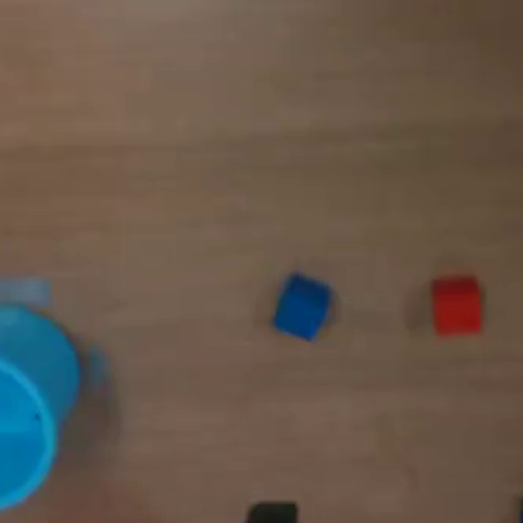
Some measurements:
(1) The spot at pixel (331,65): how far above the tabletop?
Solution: ~0.000 m
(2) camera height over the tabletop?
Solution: ~0.516 m
